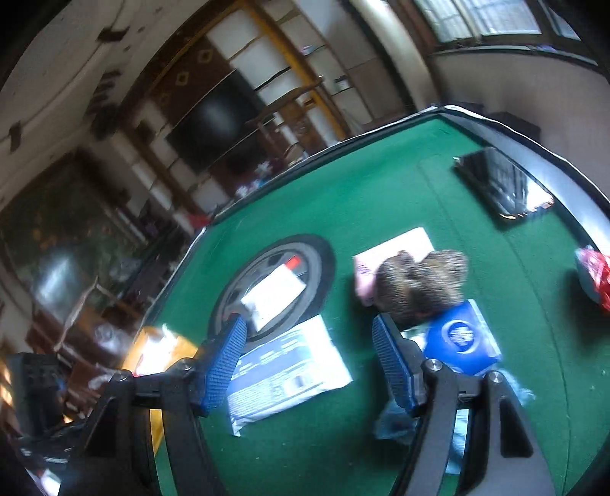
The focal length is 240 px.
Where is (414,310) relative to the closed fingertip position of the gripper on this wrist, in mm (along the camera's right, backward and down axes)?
(70, -10, -2)

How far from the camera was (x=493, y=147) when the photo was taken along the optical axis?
0.225 m

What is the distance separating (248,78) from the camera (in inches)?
68.41

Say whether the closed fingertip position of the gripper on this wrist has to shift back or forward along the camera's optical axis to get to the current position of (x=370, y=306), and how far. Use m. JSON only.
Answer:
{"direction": "forward", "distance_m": 0.070}

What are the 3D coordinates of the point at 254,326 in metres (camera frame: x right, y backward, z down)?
(-0.062, -0.267, 0.080)

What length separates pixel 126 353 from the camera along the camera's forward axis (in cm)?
67.8

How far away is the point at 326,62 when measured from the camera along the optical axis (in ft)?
4.948

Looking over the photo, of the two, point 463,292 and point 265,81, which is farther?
point 265,81

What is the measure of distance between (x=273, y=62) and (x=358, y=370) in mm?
2438

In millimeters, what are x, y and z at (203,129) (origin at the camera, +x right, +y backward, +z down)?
(-1104, -2054, -1379)

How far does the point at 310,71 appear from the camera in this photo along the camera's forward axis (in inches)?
63.49

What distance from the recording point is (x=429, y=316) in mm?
135

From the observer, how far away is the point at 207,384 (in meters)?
0.067

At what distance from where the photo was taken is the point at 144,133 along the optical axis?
2.161 m

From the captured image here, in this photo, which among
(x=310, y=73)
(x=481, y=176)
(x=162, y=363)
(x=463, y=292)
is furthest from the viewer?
(x=310, y=73)

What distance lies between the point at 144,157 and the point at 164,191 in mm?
582

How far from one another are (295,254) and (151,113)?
305.6 centimetres

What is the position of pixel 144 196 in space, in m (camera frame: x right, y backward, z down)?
(-2.342, -2.726, -0.900)

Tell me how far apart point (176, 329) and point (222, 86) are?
231.0 centimetres

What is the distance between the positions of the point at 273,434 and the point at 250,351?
0.334ft

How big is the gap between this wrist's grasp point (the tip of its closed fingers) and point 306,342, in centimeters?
8.2

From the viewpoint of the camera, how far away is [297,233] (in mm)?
373

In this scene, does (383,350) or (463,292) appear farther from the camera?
(463,292)

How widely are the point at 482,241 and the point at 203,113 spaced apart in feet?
8.567

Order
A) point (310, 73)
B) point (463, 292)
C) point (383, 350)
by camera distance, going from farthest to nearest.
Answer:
point (310, 73), point (463, 292), point (383, 350)

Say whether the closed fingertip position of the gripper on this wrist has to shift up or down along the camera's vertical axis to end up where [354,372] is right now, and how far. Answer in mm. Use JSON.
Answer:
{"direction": "down", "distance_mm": 51}

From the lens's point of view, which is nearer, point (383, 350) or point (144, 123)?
point (383, 350)
